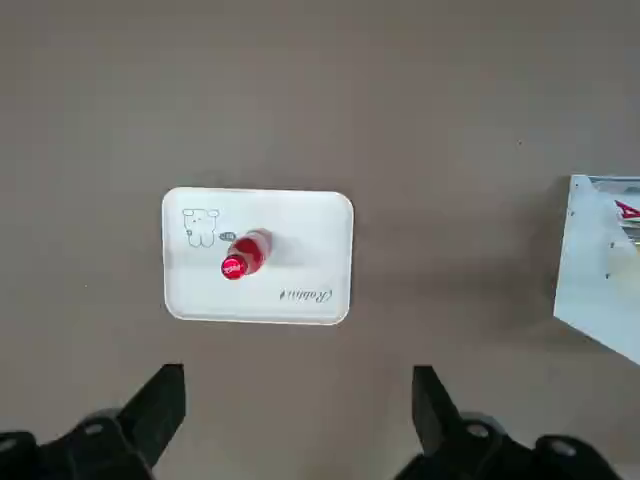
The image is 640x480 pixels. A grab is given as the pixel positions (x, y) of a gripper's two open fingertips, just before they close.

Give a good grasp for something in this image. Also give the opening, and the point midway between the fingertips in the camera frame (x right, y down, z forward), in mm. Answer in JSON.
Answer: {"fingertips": [[226, 246], [254, 276]], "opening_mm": 50, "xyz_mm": [-101, 20, 486]}

